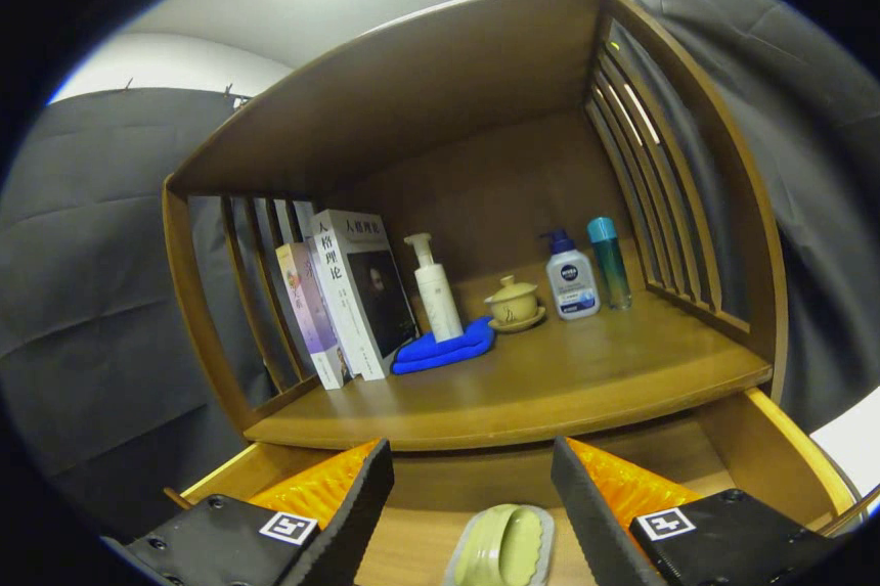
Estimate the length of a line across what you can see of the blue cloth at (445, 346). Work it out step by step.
True span ≈ 14.0 cm
Opposite edges: (393, 362), (494, 333)
Span in the image = √((494 - 393)² + (362 - 333)²) = 105 px
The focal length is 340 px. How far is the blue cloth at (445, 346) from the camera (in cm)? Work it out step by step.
Distance = focal length × true span / span in the image = 340 × 14.0 / 105 = 45.3 cm
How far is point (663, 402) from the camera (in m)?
0.188
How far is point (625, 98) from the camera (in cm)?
26.3
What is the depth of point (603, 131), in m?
0.412
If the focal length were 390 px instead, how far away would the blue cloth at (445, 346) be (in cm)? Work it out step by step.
Distance = focal length × true span / span in the image = 390 × 14.0 / 105 = 52.0 cm
